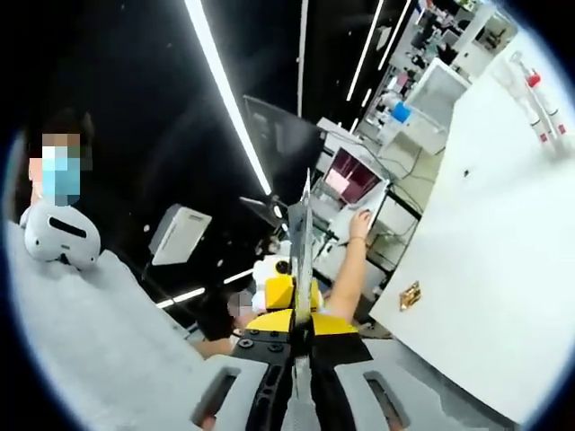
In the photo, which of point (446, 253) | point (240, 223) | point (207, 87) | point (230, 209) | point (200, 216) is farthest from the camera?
point (240, 223)

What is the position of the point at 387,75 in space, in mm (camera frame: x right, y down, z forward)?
(2634, -4491, 3913)

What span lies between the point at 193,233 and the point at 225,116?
1742 millimetres

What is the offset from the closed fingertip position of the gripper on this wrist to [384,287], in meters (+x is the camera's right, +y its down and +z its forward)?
(0.787, 0.534, 1.481)

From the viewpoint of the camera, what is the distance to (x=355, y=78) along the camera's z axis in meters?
3.916

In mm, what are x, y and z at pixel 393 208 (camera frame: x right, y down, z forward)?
(1053, -189, 1961)

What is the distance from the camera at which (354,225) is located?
24.31 inches

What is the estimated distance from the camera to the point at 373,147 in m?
3.533

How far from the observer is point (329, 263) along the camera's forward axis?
1800 mm

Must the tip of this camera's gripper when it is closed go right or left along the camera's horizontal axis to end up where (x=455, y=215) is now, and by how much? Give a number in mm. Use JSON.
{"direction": "right", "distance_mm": 370}

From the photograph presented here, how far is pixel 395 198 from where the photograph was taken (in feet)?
2.793

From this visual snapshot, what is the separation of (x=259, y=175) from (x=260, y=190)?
63.7 centimetres

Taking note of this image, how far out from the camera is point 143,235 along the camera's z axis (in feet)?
6.571

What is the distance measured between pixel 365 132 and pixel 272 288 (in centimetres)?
589.4

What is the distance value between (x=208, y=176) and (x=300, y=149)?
2.356 m

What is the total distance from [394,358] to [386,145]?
3.597 m

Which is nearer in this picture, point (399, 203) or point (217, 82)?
point (399, 203)

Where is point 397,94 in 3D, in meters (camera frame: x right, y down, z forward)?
(2.836, -3.799, 4.005)

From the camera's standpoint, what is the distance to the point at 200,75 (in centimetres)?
134.8

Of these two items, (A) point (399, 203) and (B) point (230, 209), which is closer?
(A) point (399, 203)

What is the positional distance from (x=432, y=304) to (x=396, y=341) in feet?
0.356

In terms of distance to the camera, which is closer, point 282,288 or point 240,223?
point 282,288

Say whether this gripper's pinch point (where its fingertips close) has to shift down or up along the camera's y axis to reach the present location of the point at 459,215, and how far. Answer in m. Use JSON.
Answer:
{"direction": "up", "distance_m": 0.080}

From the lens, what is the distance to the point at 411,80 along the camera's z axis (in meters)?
3.408

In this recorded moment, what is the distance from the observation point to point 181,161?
1.969 meters

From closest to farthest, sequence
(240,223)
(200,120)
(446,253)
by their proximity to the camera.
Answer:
1. (446,253)
2. (200,120)
3. (240,223)

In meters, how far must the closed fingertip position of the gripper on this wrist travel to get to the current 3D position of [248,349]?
0.068
